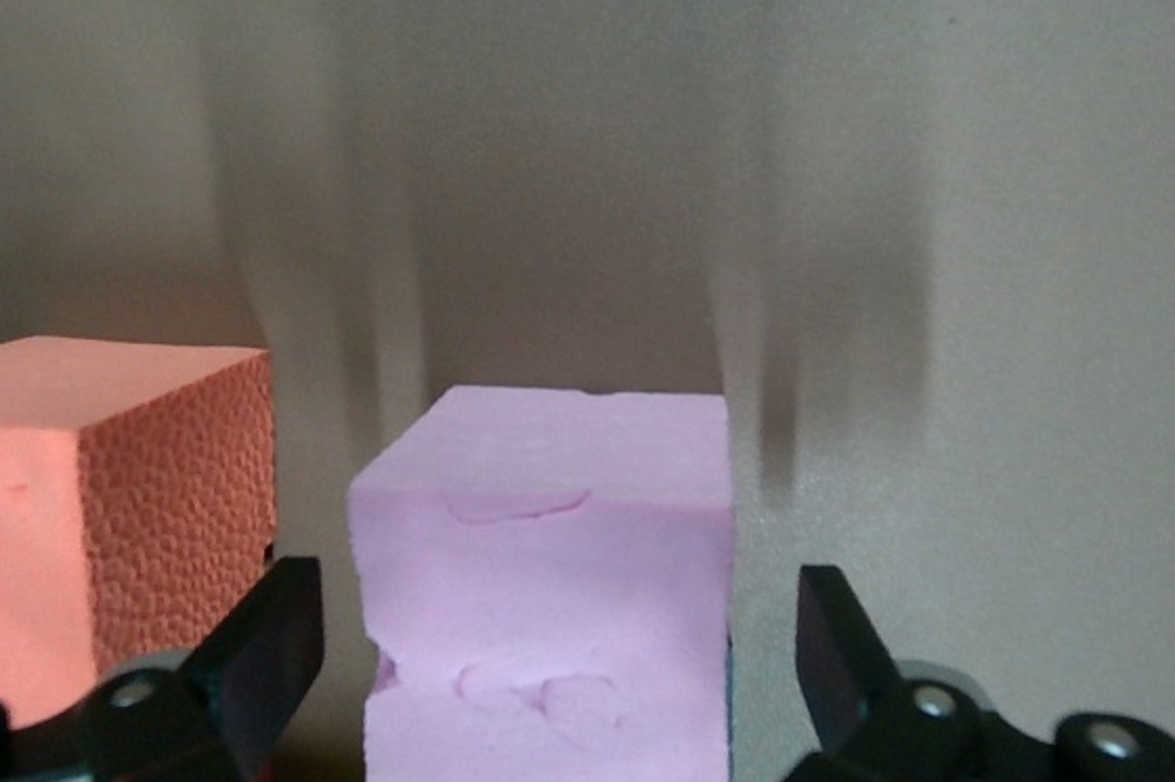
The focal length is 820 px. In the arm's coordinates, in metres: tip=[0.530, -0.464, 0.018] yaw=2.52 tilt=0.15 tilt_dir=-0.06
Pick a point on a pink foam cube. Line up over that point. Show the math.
Pink foam cube: at (550, 611)
Going straight down, the gripper lands at: (561, 607)
Gap right in the image ≈ 0.005 m
Gap up in the image ≈ 0.020 m
Image right, in the arm's axes = (cos(yaw), sin(yaw)) = (cos(2.52), sin(2.52)) = (-0.813, 0.582)
Image up, in the arm's axes = (-sin(yaw), cos(yaw)) = (-0.582, -0.813)
Move = gap right × image right + gap up × image up = 0.005 × (-0.813, 0.582) + 0.020 × (-0.582, -0.813) = (-0.016, -0.013) m
New position = tip + move = (0.530, -0.464) + (-0.016, -0.013) = (0.514, -0.477) m
Length of the move = √((-0.016)² + (-0.013)²) = 0.021 m
Lined up before moving (within 0.02 m)? 0.021 ≥ 0.02, so no
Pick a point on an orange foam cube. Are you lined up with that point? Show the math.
Orange foam cube: at (99, 512)
Going straight down, the gripper lands at: (561, 607)
Gap right in the image ≈ -0.076 m
Gap up in the image ≈ 0.030 m
Image right, in the arm's axes = (cos(yaw), sin(yaw)) = (cos(2.52), sin(2.52)) = (-0.813, 0.582)
Image up, in the arm's axes = (-sin(yaw), cos(yaw)) = (-0.582, -0.813)
Move = gap right × image right + gap up × image up = -0.076 × (-0.813, 0.582) + 0.030 × (-0.582, -0.813) = (0.044, -0.069) m
New position = tip + move = (0.530, -0.464) + (0.044, -0.069) = (0.574, -0.533) m
Length of the move = √(0.044² + (-0.069)²) = 0.082 m
Lined up (within 0.02 m)? 0.082 ≥ 0.02, so no
